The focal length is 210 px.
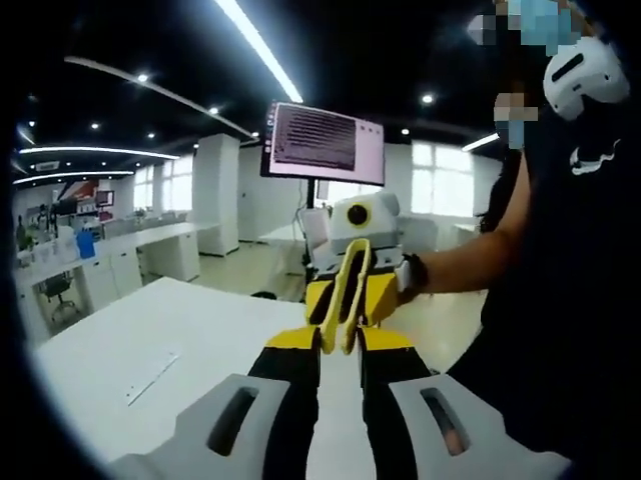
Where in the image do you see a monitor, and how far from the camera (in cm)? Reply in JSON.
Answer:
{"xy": [323, 139], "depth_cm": 86.3}

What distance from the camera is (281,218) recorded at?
4617 mm

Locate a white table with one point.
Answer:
(150, 340)

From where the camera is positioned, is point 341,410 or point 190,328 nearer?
point 341,410

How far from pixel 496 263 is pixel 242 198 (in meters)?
5.102

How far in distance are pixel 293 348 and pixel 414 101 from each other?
386.4 cm

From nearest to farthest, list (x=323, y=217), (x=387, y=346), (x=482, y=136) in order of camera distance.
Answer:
1. (x=387, y=346)
2. (x=323, y=217)
3. (x=482, y=136)

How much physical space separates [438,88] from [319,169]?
2969mm

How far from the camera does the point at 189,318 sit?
64.4cm

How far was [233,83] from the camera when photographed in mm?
2222

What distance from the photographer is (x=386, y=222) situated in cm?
22.7

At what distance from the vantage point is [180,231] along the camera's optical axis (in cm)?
259.8

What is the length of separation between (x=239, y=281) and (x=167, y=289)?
6.759 ft

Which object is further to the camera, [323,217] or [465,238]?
[465,238]

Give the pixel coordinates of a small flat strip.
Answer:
[152,376]

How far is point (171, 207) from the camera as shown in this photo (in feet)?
13.853

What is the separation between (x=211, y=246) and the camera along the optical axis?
385.7cm

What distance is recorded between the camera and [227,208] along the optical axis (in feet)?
13.228

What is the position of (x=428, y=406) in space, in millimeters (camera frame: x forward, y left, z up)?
(49, -31, -57)

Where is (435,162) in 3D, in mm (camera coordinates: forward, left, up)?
(4112, -2214, 1663)
